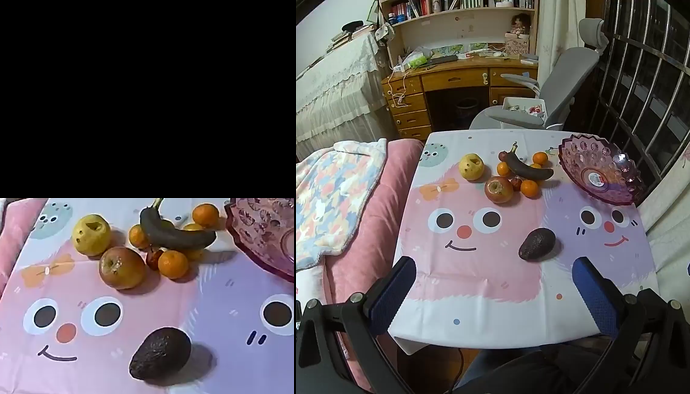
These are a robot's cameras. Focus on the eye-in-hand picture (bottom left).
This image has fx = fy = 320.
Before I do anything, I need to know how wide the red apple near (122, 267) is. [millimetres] 71
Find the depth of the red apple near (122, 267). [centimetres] 44.6
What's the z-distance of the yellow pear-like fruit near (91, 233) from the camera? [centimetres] 49.5
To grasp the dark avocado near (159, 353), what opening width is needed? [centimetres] 5.5
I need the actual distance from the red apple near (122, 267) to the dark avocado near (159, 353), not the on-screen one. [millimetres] 150
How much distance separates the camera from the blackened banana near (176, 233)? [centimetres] 45.8
